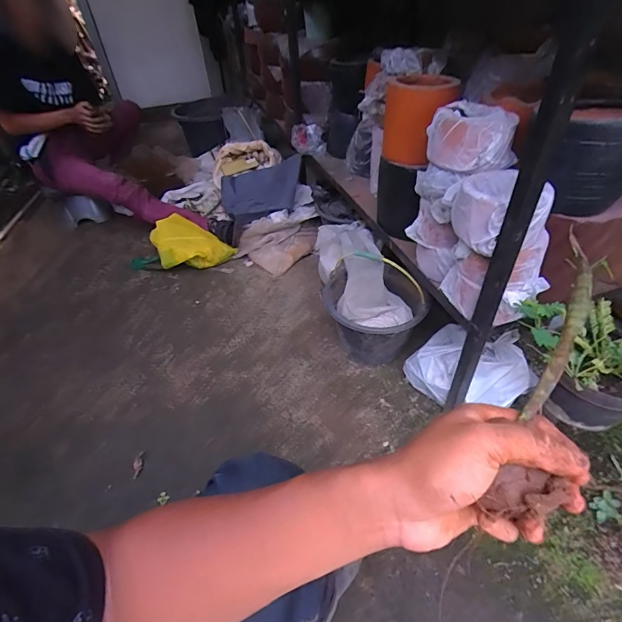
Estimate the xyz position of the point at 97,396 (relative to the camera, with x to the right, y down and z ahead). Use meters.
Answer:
(-0.636, 0.254, 1.131)

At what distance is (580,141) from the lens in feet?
1.88

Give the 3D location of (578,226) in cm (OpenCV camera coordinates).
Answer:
(48.1, -15.2, 68.0)

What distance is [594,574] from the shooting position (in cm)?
69.9

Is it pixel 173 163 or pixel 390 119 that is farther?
pixel 173 163

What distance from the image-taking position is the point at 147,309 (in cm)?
137.9

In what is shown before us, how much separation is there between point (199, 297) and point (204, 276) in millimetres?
134

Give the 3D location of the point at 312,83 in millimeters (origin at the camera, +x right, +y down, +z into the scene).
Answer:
(4, -872, 1454)

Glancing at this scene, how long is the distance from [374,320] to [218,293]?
63.0 centimetres

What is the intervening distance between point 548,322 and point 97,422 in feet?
3.65

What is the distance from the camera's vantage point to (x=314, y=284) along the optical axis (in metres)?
1.42

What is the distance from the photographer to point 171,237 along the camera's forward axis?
1475 millimetres

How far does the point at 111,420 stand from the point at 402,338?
2.789 feet

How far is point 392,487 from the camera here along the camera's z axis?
0.24 metres

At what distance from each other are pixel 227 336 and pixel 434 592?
2.778ft

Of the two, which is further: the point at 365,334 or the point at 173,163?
the point at 173,163

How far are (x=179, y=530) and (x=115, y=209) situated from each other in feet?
6.17

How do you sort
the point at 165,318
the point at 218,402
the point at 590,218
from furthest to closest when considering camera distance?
the point at 165,318, the point at 218,402, the point at 590,218

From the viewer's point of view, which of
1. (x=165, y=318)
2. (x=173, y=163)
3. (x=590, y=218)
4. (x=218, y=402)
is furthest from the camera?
(x=173, y=163)

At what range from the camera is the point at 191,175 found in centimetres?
230.9

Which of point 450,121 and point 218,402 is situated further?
point 218,402

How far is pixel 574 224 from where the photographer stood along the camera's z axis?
68.5 centimetres

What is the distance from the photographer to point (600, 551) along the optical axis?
72.4 centimetres
